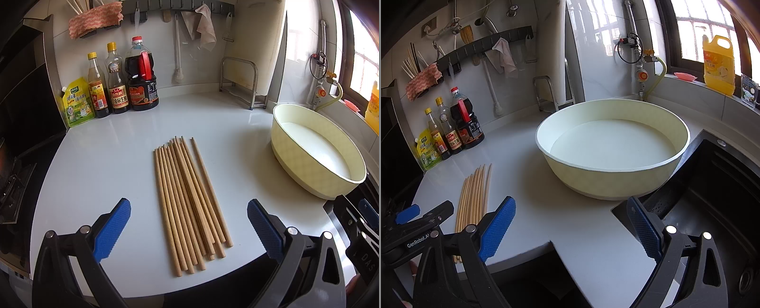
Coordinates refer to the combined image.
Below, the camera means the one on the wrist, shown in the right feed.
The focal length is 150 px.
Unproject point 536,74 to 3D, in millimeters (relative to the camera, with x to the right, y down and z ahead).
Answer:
(-160, -395, 559)

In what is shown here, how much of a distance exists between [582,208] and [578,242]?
2.17 inches

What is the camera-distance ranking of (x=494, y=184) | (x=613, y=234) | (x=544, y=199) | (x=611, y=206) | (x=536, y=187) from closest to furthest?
(x=613, y=234)
(x=611, y=206)
(x=544, y=199)
(x=536, y=187)
(x=494, y=184)

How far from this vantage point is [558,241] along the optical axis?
175mm

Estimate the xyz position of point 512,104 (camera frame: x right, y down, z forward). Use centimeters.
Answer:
(-26.6, -26.1, 59.1)

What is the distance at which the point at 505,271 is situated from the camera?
168mm

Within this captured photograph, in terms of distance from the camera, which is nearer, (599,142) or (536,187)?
(536,187)

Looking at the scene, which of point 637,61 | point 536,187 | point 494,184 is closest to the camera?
point 536,187

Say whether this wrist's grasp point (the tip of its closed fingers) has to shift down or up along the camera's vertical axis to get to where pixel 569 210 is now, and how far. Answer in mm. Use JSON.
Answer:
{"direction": "down", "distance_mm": 38}

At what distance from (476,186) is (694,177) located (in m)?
0.637

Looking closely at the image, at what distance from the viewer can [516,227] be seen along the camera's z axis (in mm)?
201

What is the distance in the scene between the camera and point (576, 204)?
8.70 inches

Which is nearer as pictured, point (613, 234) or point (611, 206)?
point (613, 234)

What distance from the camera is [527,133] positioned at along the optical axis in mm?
478

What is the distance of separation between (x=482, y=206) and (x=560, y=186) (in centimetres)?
16.3

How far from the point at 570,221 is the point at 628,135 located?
0.729ft

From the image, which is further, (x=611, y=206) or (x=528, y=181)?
(x=528, y=181)

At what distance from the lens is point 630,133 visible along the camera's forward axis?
31.3cm

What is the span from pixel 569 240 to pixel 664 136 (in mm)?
288

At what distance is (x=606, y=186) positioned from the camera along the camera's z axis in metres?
0.174

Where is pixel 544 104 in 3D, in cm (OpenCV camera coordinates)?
(-12.8, -27.5, 65.2)

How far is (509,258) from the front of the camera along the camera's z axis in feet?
0.520

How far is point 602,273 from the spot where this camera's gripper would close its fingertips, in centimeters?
10.1

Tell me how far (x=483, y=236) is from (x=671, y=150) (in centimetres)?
31.3

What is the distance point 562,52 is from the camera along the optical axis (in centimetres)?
34.5

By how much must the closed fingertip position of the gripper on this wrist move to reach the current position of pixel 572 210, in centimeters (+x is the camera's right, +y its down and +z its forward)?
(0.1, 3.8, 8.5)

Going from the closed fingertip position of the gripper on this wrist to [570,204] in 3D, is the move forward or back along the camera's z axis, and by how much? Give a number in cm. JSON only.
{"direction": "forward", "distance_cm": 9.4}
